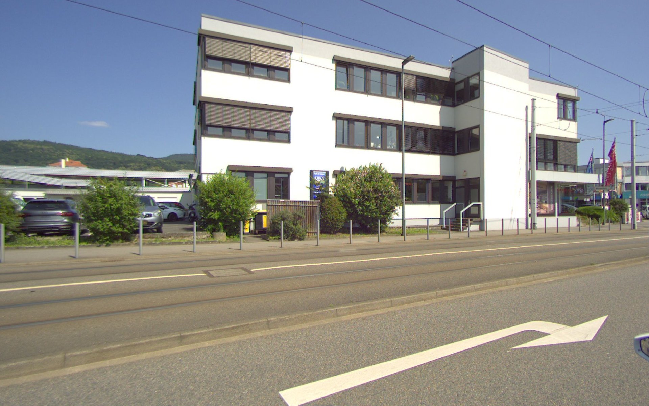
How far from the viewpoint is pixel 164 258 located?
8.58m

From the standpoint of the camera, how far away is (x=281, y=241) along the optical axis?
1258 centimetres

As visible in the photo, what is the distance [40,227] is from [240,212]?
6904 mm

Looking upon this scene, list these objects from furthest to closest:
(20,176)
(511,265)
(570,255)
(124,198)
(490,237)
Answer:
(20,176) > (490,237) > (124,198) > (570,255) > (511,265)

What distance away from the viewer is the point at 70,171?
62.2 meters

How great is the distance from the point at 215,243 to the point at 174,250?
229 cm

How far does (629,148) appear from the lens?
26754 millimetres

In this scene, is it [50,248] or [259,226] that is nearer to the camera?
[50,248]

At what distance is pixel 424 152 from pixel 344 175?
8118mm

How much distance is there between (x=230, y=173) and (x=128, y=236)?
518cm

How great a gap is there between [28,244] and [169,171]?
2510 inches

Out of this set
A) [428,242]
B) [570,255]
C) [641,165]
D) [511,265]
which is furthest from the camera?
[641,165]

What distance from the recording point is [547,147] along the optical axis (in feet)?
100

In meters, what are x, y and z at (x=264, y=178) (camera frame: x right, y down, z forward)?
(-3.59, -1.51, 19.22)

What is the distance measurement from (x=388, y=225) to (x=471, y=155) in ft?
29.5

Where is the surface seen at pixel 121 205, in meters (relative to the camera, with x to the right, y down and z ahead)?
(-7.13, 0.02, 11.53)

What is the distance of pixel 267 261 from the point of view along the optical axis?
8.12m

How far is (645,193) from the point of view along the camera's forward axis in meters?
62.8

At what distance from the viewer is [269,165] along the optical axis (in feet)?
62.3

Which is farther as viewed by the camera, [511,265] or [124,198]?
[124,198]

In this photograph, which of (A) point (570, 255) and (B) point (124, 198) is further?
(B) point (124, 198)

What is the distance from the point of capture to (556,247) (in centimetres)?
1160

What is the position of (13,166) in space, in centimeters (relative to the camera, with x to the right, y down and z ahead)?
(-5537, -651, 5881)
